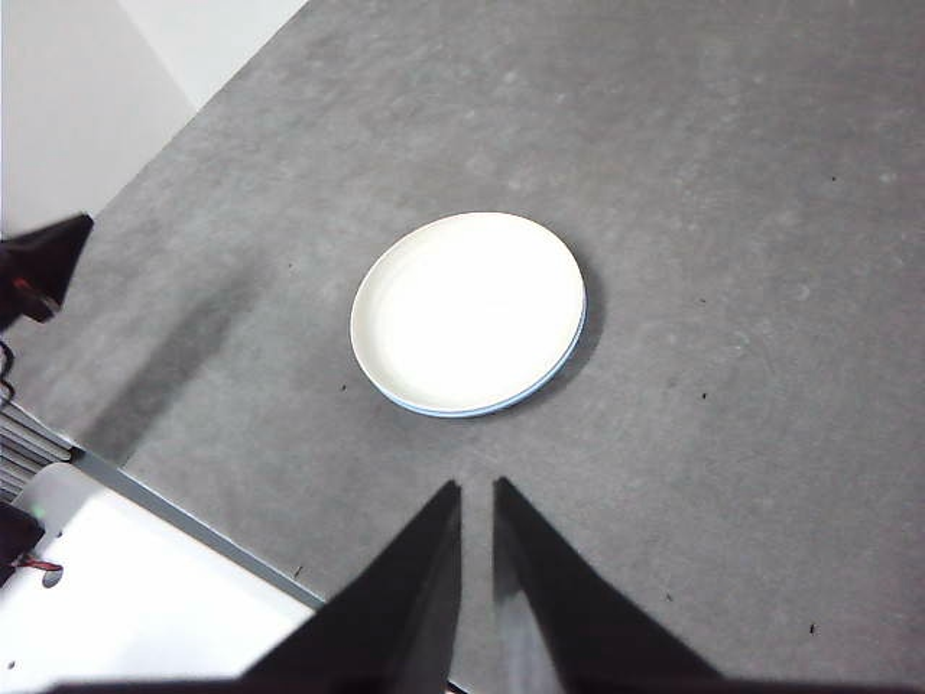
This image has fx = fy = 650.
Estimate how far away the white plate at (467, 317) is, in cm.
56.6
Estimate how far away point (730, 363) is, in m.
0.49
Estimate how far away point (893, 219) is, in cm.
52.1
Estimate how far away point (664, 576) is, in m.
0.42
